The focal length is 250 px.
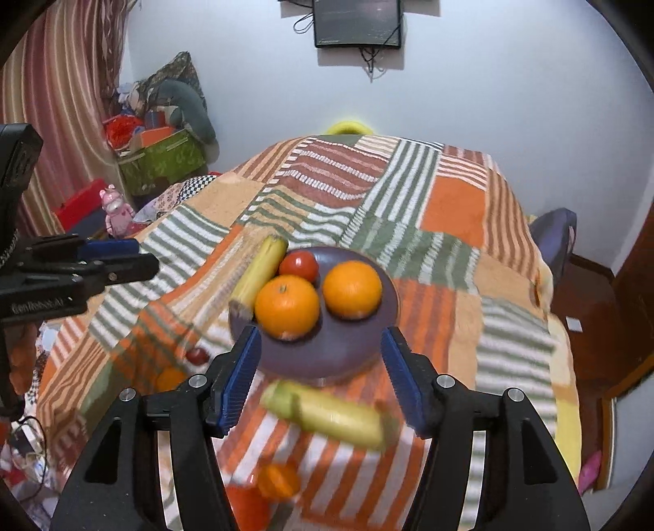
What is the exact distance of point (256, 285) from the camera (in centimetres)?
27.2

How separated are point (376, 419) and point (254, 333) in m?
0.128

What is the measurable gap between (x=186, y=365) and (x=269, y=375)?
9.8 centimetres

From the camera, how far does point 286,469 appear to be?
147 millimetres

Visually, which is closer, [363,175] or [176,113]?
[363,175]

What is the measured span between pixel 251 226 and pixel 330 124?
1.033 m

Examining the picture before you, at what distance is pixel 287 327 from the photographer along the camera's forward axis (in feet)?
0.773

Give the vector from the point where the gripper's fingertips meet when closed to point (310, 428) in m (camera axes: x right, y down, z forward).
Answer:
(-0.008, 0.085, 0.039)

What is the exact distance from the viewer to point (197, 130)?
4.005 ft

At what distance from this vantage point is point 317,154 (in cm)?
47.9

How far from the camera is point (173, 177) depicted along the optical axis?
4.070 feet

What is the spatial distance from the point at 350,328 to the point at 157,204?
101.0cm

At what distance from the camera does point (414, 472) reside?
0.457 ft

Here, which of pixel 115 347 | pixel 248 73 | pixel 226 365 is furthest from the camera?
pixel 248 73

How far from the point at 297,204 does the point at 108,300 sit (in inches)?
14.40

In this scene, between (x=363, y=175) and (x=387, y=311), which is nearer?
(x=387, y=311)

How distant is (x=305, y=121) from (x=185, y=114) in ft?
2.405

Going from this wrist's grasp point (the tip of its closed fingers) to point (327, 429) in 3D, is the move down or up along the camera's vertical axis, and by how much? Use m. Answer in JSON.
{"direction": "down", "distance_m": 0.084}

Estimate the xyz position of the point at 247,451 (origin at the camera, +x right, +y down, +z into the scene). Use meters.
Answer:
(-0.061, 0.155, 0.170)

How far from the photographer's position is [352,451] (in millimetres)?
168

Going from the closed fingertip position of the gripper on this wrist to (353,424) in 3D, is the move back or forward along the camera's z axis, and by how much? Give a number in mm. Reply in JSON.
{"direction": "forward", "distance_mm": 34}

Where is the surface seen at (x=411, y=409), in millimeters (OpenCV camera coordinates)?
(29, 43, 66)

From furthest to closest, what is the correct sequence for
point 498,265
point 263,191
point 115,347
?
point 263,191
point 498,265
point 115,347

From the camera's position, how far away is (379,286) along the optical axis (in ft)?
0.841

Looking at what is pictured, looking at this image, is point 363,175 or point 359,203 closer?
point 359,203

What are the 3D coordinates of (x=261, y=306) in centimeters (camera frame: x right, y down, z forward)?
(-5.8, 3.6, 24.5)

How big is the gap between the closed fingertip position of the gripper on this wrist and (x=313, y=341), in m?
0.135
